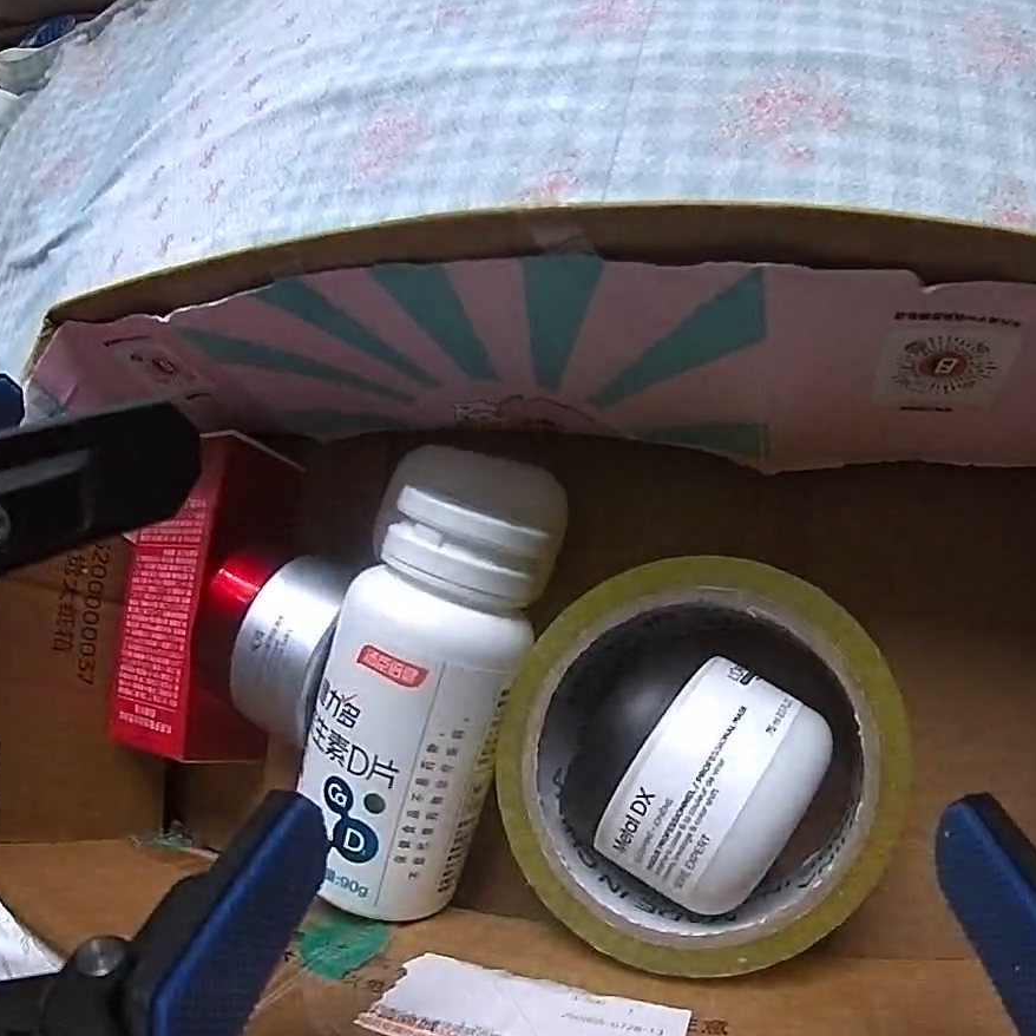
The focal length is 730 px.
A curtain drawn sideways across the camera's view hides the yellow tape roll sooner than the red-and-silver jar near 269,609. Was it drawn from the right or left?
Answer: Right
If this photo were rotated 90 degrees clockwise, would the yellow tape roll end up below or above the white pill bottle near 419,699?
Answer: Below
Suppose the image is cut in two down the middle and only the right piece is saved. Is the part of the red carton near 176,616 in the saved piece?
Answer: No
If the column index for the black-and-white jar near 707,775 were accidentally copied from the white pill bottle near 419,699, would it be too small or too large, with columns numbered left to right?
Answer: Too small
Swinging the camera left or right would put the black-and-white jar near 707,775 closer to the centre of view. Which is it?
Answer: Right
